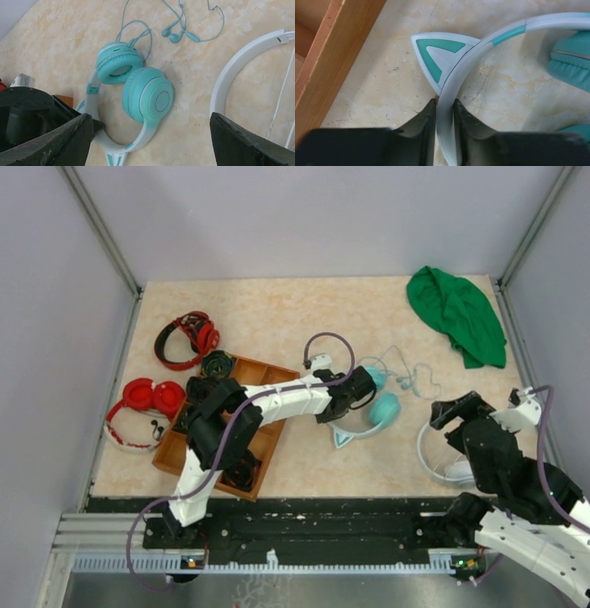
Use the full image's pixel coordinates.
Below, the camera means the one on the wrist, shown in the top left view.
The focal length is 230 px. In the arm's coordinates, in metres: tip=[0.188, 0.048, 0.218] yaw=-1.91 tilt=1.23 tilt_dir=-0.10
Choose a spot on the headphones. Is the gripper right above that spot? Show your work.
Headphones: pixel (144, 93)
Going straight down, the gripper lands at: (236, 136)
Offset right in the image ≈ -0.104 m
Offset up in the image ≈ 0.061 m
Image right, in the arm's axes = (cos(yaw), sin(yaw)) = (cos(-1.91), sin(-1.91)) = (-0.333, -0.943)
Image up, in the arm's axes = (-sin(yaw), cos(yaw)) = (0.943, -0.333)
Move = offset right * image right + offset up * image up = -0.104 * (-0.333, -0.943) + 0.061 * (0.943, -0.333) = (0.092, 0.078) m
Target = tip + move = (0.188, 0.048) + (0.092, 0.078) = (0.280, 0.126) m
Distance to move = sqrt(0.092^2 + 0.078^2) = 0.121 m
Lined up (within 0.02 m)? 0.121 >= 0.02, so no
